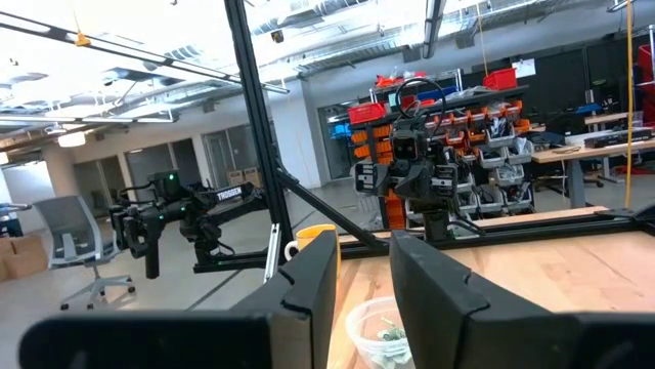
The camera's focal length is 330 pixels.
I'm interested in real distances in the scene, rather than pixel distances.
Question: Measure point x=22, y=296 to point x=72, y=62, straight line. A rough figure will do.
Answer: The distance is about 9 feet.

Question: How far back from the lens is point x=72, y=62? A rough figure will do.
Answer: It's roughly 13 feet from the lens.

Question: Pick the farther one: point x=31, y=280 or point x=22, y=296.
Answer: Point x=31, y=280, it's more distant.

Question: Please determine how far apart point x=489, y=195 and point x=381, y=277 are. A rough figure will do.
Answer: Best guess: 7 feet.

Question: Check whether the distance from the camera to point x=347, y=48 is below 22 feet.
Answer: yep

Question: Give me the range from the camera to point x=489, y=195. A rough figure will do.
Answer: It's about 8 feet away.

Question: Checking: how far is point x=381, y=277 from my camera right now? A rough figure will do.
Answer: Approximately 2 feet.

